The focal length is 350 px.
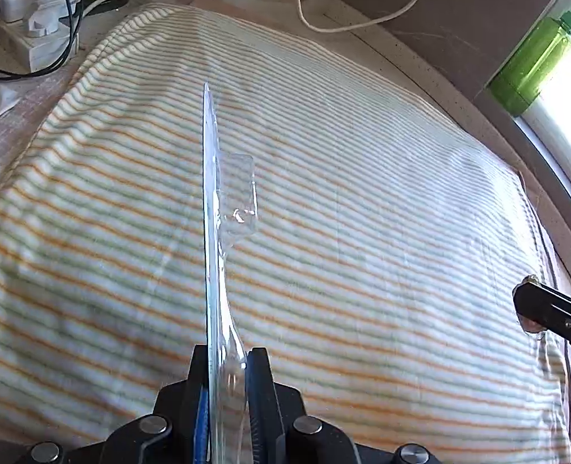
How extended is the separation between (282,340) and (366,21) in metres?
0.62

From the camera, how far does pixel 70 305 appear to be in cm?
15.6

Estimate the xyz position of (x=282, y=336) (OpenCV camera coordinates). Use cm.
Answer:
(-0.1, 6.1, 19.8)

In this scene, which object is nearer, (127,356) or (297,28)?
(127,356)

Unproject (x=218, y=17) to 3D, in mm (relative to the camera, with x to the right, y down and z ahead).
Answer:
(-73, -279, 385)

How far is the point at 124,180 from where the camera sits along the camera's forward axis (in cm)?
20.9

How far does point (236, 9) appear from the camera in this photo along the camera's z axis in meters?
0.42

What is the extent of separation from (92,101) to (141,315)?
181 mm

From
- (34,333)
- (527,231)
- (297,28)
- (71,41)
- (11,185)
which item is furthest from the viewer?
(297,28)

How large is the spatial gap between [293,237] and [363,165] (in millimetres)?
124

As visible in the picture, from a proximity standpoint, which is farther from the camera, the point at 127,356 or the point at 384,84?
the point at 384,84

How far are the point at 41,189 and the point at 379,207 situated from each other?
0.26 metres

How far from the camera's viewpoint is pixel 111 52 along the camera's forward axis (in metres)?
0.28

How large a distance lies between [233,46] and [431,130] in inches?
11.01

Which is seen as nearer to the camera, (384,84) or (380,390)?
(380,390)

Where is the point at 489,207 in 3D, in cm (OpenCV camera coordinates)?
(26.6, -3.8, 40.0)

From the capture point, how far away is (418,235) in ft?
0.99

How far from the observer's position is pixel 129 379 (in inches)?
6.05

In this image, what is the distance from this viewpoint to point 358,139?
0.34m

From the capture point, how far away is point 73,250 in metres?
0.17

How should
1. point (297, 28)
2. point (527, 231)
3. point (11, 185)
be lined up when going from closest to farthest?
point (11, 185)
point (527, 231)
point (297, 28)

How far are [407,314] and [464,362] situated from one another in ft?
0.23

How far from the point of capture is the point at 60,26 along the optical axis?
251 millimetres
